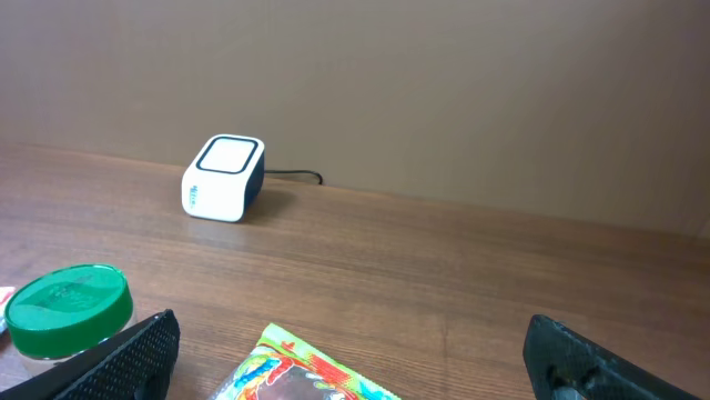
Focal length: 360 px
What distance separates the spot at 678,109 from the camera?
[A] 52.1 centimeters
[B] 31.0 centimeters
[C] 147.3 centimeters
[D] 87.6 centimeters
A
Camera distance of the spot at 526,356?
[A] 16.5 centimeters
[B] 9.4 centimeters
B
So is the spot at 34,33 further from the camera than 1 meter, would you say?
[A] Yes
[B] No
B
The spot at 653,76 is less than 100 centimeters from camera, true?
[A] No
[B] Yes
B
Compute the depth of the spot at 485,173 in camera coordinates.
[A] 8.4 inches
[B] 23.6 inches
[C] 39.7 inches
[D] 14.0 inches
B
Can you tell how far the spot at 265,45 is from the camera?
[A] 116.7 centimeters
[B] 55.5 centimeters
B
